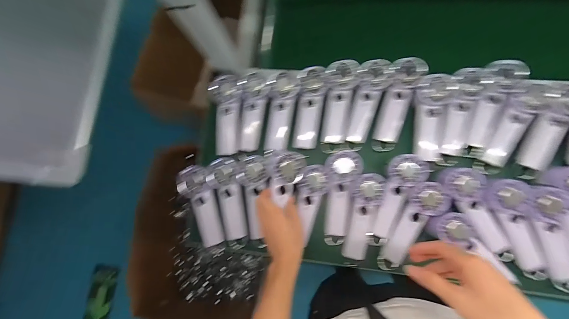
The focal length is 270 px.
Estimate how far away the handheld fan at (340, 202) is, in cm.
54.8
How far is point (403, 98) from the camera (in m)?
0.548
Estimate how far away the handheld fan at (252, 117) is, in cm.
60.8
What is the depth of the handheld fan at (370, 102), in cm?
57.0
